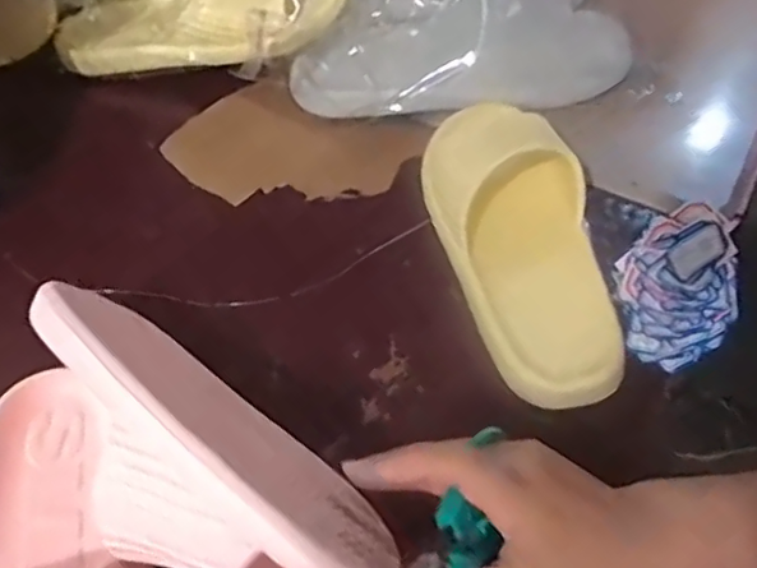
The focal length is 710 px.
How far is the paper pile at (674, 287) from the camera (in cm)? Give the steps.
Endpoints: (675, 210), (674, 372)
Real span ≈ 9.8 cm
Apparent span = √((675 − 674)² + (372 − 210)²) = 162 px
Distance from the camera = focal length × real span ÷ apparent span = 710 × 9.8 ÷ 162 = 43.0 cm
